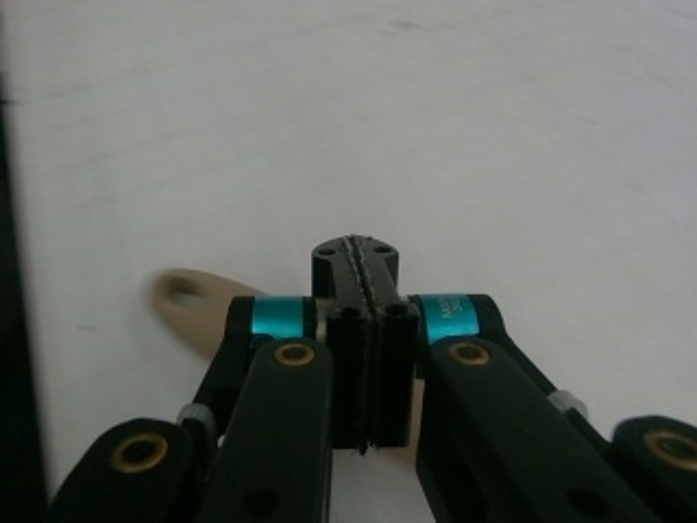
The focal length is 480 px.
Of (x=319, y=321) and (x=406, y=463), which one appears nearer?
(x=319, y=321)

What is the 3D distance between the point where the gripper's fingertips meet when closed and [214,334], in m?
0.036

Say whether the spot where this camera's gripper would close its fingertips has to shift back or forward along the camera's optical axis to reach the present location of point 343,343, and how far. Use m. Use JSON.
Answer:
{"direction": "back", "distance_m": 0.038}

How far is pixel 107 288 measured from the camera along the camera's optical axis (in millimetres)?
134

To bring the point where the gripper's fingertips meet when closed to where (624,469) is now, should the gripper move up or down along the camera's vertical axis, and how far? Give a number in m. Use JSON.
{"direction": "down", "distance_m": 0.017}

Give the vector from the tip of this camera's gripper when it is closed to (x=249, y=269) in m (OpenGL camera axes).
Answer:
(-0.028, 0.004, -0.029)

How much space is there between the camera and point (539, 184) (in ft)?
0.544

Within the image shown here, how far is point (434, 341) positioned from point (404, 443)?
0.78 inches

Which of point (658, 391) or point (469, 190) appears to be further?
point (469, 190)

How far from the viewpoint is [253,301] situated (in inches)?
3.33

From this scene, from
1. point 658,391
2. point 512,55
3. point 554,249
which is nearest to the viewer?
point 658,391

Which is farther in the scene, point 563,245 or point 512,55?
point 512,55

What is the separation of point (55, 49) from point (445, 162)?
0.165 metres

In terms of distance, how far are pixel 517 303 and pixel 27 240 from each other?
0.495ft

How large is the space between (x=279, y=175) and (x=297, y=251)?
31mm

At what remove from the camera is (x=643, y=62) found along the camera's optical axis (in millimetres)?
203

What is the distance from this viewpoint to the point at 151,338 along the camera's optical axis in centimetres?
12.7

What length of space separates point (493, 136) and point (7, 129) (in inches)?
9.75

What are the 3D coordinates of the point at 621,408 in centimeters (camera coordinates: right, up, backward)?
(7.0, -3.8, -12.9)

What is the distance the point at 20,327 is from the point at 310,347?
19.1 centimetres

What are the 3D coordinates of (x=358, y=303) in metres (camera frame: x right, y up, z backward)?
(0.001, -0.007, -0.078)

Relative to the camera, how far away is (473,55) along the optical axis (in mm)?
198

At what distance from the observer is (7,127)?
0.791 ft

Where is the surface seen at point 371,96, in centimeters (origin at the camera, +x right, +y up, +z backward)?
(0.8, 6.3, -18.2)

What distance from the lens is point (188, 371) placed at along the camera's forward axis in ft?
0.403

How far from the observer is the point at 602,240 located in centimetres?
15.6

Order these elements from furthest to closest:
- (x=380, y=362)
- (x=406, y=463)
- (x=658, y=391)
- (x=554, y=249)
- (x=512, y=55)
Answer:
(x=512, y=55)
(x=554, y=249)
(x=658, y=391)
(x=406, y=463)
(x=380, y=362)
